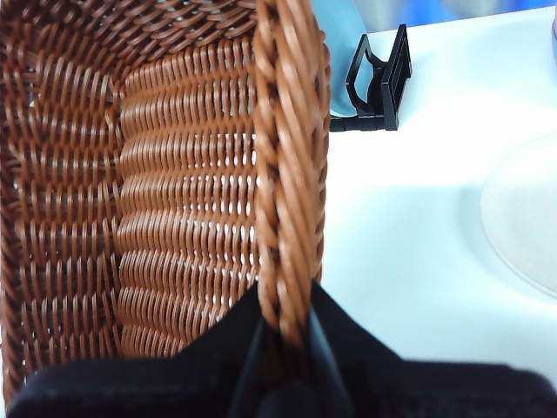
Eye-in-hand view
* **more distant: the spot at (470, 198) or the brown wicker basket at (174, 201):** The spot at (470, 198).
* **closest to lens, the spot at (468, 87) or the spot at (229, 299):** The spot at (229, 299).
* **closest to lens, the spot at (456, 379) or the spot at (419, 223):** The spot at (456, 379).
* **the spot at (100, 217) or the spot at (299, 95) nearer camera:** The spot at (299, 95).
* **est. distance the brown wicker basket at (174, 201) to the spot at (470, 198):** 14 in.
